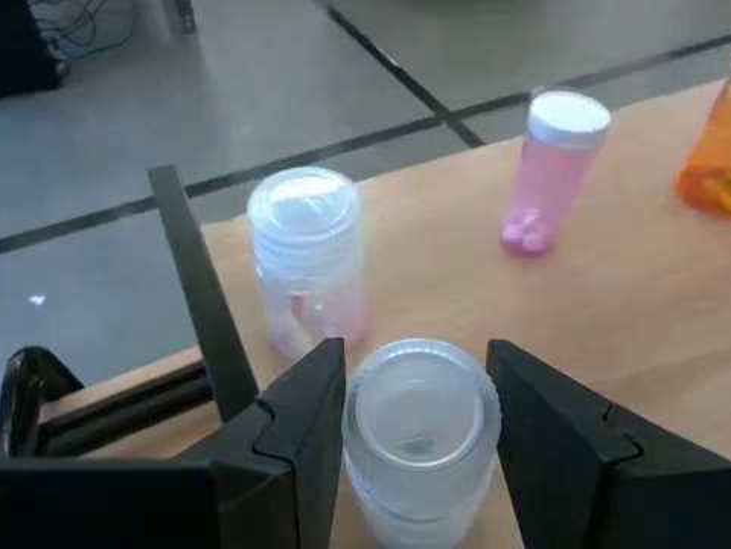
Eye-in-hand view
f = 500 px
**Give me the depth of the white bottle cap at pixel (567, 115). (in centimeters) Round it. Return JSON.**
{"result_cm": 17}

